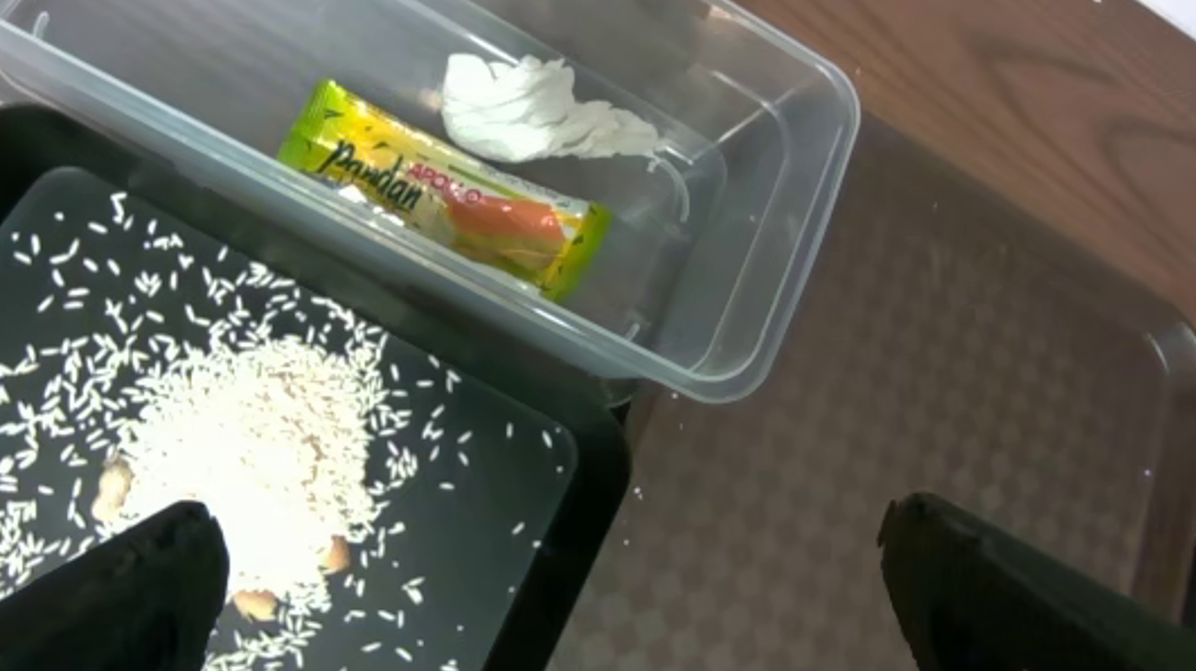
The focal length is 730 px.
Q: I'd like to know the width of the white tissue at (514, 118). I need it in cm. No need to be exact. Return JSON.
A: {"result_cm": 4}
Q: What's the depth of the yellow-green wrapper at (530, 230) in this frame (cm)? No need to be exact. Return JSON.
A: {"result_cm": 31}
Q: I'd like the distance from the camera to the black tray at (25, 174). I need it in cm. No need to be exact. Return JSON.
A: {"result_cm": 28}
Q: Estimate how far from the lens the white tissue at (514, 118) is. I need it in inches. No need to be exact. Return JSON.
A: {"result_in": 12}
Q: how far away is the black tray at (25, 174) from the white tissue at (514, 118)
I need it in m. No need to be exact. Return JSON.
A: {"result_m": 0.19}
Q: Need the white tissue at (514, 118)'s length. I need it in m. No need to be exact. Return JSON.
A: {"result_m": 0.08}
